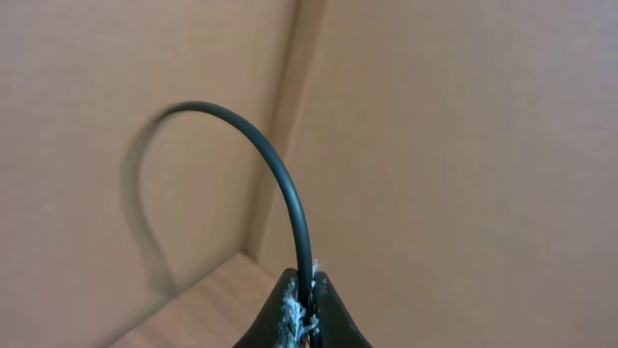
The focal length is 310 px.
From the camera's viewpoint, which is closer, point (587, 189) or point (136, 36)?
point (136, 36)

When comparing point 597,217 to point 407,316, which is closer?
point 597,217

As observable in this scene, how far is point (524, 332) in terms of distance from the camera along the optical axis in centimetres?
47.5

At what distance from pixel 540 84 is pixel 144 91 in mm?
487

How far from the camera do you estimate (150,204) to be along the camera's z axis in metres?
0.501

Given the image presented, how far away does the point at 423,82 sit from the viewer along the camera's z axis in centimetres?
44.8

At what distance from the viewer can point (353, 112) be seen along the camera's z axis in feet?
1.715

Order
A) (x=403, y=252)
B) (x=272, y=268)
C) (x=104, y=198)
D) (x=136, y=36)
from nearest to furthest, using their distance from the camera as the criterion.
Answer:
(x=136, y=36)
(x=104, y=198)
(x=403, y=252)
(x=272, y=268)

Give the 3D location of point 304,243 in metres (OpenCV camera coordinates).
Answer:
(-0.002, 0.020, 0.093)

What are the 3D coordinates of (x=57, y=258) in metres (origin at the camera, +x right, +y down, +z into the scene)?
(-0.341, 0.113, 0.419)

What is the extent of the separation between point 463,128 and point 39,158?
1.709 ft

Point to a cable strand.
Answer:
(281, 184)

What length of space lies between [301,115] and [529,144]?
35.8 centimetres

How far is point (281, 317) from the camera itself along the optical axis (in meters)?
0.064

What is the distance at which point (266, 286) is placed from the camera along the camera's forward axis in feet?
2.495

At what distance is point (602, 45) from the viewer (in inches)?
13.18

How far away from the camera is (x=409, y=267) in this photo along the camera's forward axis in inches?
21.78

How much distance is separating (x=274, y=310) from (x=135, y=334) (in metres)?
0.680
